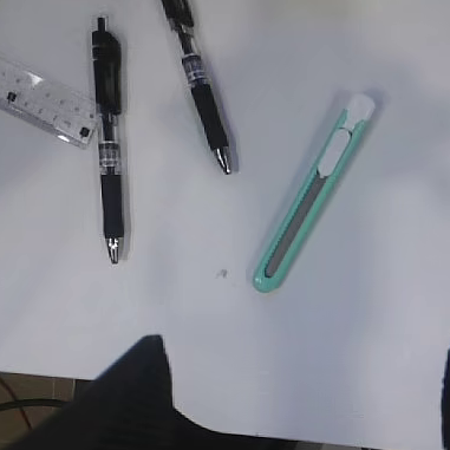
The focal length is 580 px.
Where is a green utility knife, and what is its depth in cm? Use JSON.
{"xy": [274, 267], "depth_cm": 33.9}
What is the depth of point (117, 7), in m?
0.36
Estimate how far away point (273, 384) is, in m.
0.35
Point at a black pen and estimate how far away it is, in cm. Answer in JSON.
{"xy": [203, 96], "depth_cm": 33.9}
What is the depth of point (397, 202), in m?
0.34
